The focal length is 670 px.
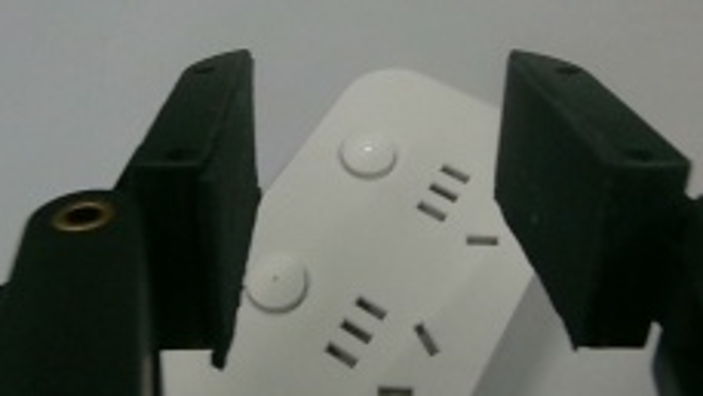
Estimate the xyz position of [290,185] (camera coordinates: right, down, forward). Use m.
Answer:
(-0.016, -0.004, 0.174)

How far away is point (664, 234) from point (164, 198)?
59mm

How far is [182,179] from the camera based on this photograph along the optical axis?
0.078m

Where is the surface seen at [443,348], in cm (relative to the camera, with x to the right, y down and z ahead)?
(2.1, 3.3, 15.4)

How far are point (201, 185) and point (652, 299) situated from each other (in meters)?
0.056

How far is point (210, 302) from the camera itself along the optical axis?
84 mm

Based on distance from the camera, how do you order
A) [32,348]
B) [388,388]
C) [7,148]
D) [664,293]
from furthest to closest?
[7,148], [388,388], [664,293], [32,348]

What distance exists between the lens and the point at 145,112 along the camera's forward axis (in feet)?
0.741

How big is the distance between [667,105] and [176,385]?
0.567ft

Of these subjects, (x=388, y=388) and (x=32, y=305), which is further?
(x=388, y=388)

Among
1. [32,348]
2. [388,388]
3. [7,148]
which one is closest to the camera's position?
[32,348]

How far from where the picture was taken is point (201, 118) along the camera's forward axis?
8.8 centimetres

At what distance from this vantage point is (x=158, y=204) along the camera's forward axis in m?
0.079

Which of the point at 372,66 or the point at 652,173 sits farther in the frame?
the point at 372,66

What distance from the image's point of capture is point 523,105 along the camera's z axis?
0.102m

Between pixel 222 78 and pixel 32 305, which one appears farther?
pixel 222 78

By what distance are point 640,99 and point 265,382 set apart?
152 millimetres

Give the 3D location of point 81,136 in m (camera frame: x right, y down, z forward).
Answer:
(-0.091, -0.021, 0.222)

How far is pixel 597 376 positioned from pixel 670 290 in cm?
10.8

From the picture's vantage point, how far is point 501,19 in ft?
0.783

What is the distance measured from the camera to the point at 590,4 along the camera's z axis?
241mm

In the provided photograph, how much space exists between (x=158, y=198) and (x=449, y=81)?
164mm

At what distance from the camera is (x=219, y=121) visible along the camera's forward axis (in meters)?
0.087
